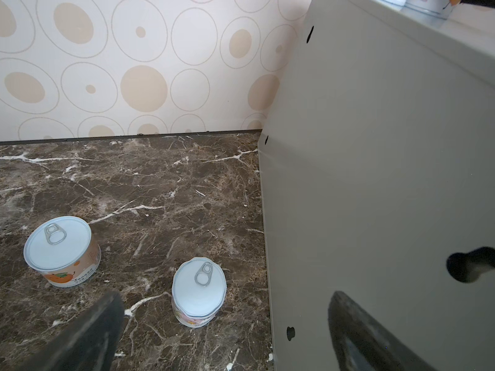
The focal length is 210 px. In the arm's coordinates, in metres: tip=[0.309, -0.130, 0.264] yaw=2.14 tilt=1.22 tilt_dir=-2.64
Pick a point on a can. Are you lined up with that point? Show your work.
Can: at (61, 249)
Where the gripper would land if lowered vertically: (184, 363)
Offset right in the picture ≈ -0.180 m
Offset up in the picture ≈ 0.105 m
Picture right, in the arm's axes = (cos(yaw), sin(yaw)) = (cos(2.14), sin(2.14)) = (-0.539, 0.842)
Picture up, in the arm's axes = (-sin(yaw), cos(yaw)) = (-0.842, -0.539)
Move = offset right * picture right + offset up * picture up = -0.180 * (-0.539, 0.842) + 0.105 * (-0.842, -0.539) = (0.009, -0.208) m
Target = tip + move = (0.309, -0.130) + (0.009, -0.208) = (0.318, -0.338) m
Length of the move = sqrt(0.009^2 + (-0.208)^2) = 0.208 m
Lined up (within 0.02 m)? 0.208 >= 0.02, so no
